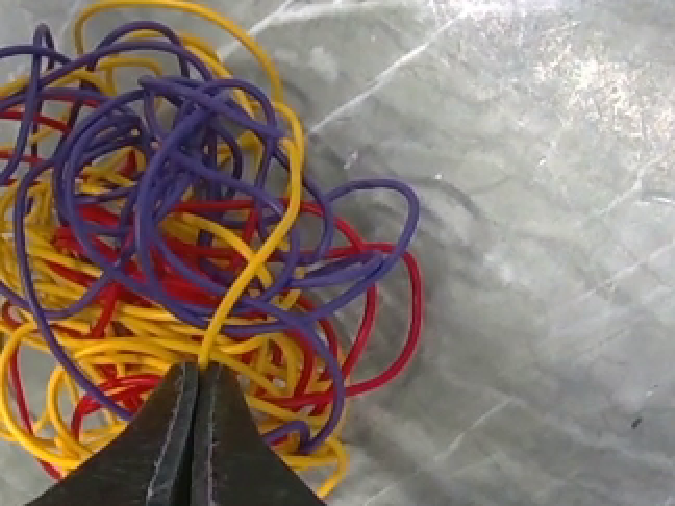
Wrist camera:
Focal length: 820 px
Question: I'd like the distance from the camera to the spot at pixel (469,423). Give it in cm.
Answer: approximately 17.2 centimeters

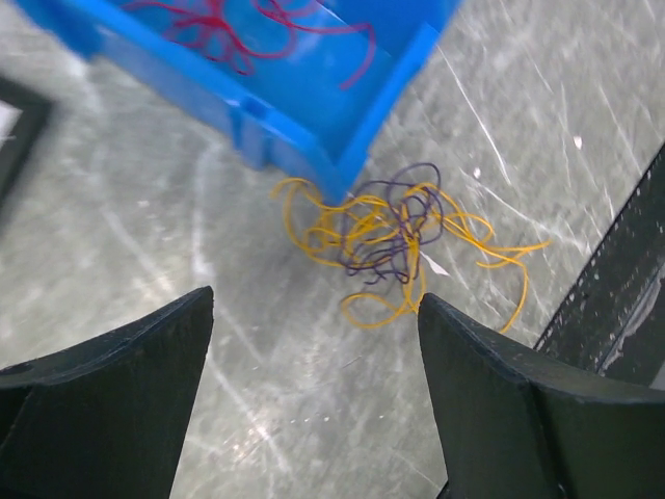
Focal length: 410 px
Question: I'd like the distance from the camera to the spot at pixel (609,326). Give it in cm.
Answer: approximately 36.5 centimeters

